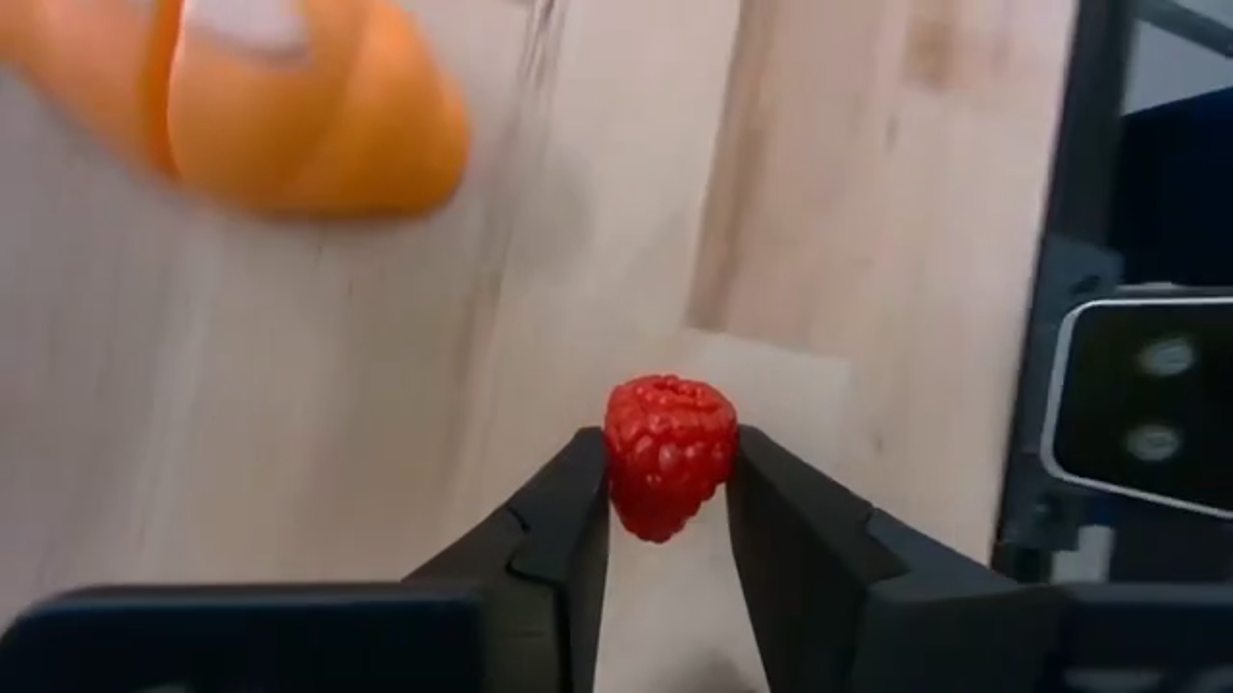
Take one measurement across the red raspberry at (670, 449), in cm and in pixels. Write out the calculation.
Actual size ≈ 2.7 cm
Edges: (670, 376), (670, 536)
Size in the image = 536 − 376 = 160 px
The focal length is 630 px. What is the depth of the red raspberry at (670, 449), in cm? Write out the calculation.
Distance from the camera = focal length × actual size / size in the image = 630 × 2.7 / 160 = 10.6 cm
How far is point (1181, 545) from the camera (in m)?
0.127
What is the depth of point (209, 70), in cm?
8.4
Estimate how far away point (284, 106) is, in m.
0.087
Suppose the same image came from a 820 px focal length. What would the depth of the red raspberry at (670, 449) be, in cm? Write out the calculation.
Distance from the camera = focal length × actual size / size in the image = 820 × 2.7 / 160 = 13.8 cm
